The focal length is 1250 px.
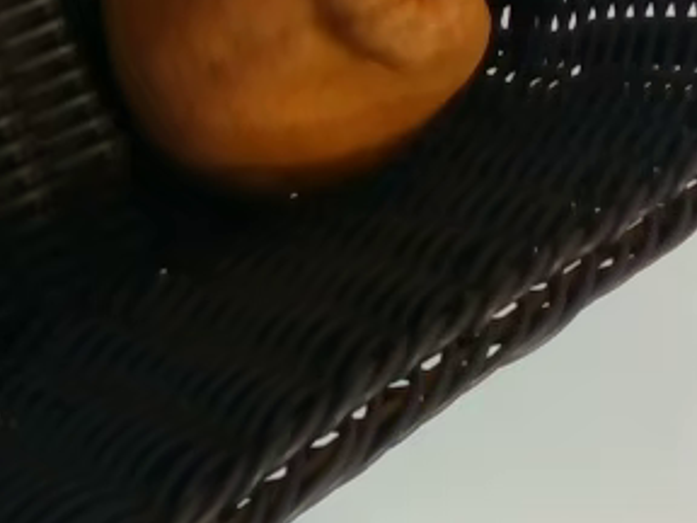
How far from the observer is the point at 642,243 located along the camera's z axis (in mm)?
260

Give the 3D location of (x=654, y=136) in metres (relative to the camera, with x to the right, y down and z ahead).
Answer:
(0.066, -0.027, 0.278)

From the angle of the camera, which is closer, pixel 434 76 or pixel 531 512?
pixel 434 76

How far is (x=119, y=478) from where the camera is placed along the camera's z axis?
8.26 inches

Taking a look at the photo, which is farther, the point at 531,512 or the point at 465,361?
the point at 531,512

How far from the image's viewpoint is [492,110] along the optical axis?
31.1 cm

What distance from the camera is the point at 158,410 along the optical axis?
0.226 meters

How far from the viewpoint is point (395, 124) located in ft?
0.920

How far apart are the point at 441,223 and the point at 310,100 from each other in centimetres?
3.8

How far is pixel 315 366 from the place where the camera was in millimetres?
227

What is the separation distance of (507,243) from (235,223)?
6.7cm

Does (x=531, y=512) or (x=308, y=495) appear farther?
(x=531, y=512)

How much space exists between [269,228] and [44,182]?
5.1 centimetres

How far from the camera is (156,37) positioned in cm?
25.7

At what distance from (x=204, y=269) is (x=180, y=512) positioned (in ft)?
0.264

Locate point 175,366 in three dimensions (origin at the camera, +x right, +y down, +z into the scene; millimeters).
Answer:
(-33, 20, 238)

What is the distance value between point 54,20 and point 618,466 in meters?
0.242

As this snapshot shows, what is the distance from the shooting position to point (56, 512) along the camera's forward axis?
205 mm

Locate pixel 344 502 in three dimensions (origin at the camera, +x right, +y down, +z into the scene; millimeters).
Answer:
(-1, 64, 338)

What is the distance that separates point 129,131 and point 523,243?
90 millimetres

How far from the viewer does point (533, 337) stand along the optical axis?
0.797 feet
